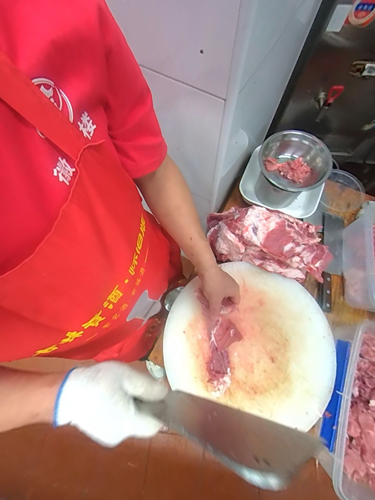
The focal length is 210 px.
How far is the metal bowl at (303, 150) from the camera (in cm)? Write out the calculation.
Edge pixels: (258, 160), (332, 160)
Actual size ≈ 21.1 cm
Apparent size = 332 - 258 = 74 px
Depth = focal length * actual size / apparent size = 210 * 21.1 / 74 = 59.9 cm
